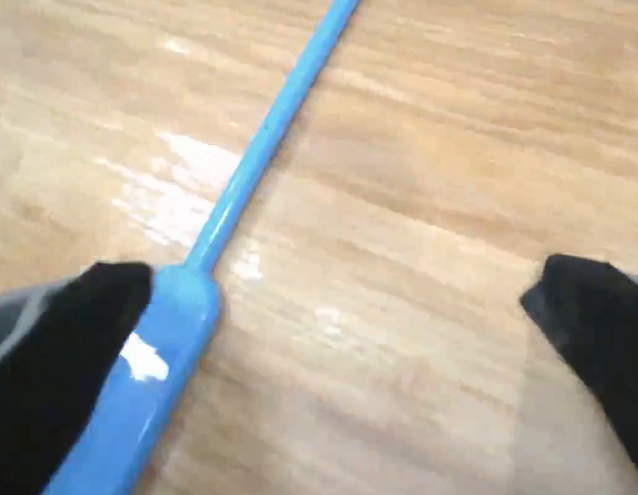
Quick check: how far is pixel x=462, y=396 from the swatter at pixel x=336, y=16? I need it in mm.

About 113 mm

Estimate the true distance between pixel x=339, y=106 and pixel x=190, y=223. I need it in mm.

About 49 mm

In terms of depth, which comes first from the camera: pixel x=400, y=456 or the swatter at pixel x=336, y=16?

Pixel x=400, y=456

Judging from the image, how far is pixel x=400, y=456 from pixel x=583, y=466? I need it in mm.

About 33 mm

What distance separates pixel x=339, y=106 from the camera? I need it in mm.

About 157 mm

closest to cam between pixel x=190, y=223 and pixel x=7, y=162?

Pixel x=190, y=223

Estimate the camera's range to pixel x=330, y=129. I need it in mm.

About 155 mm

